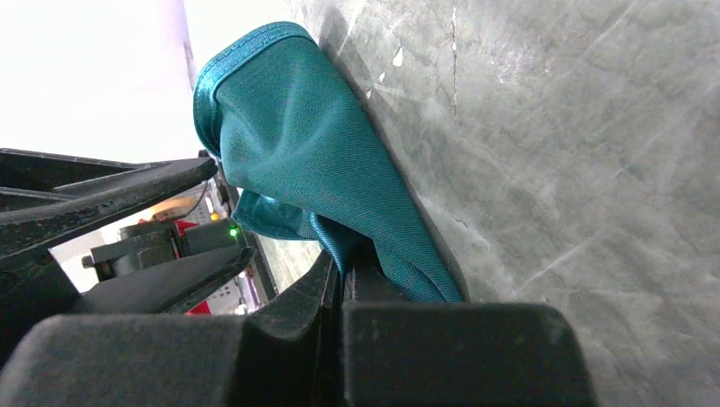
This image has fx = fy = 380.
Find which of the point at (x=104, y=299) and the point at (x=667, y=87) lies farther from the camera.
Answer:
point at (x=104, y=299)
need distance the point at (x=193, y=295) to the point at (x=623, y=353)
Give it in m. Just the number.
Answer:
0.125
Give me the direct distance from the point at (x=483, y=61) to the point at (x=340, y=119). Give it in m. Just the number.
Answer:
0.050
Estimate the camera's range to the point at (x=483, y=61). Give it in m. Just the number.
Answer:
0.077
Which is further into the scene, the point at (x=340, y=119) or the point at (x=623, y=353)?
Answer:
point at (x=340, y=119)
hey which is further back, the point at (x=193, y=295) or the point at (x=177, y=243)
Answer:
point at (x=177, y=243)
Between the point at (x=667, y=87) and the point at (x=177, y=243), what's the distance? Give it in m. Just the number.
Answer:
0.437
